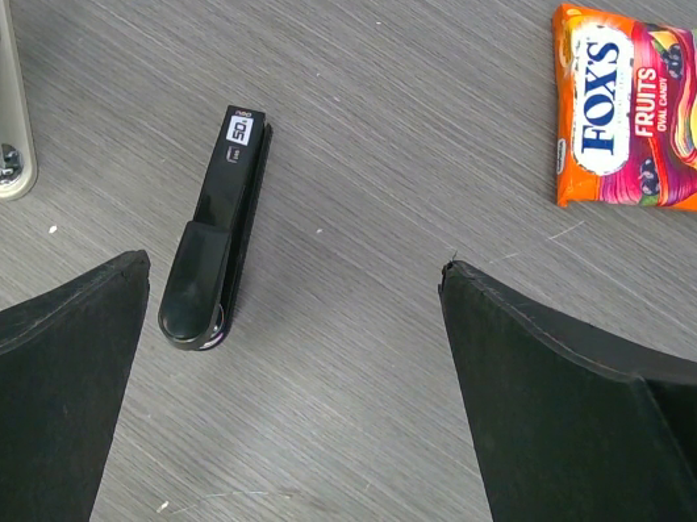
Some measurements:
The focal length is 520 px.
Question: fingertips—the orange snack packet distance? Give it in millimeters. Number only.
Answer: 297

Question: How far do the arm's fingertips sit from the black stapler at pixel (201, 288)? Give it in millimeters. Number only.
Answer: 131

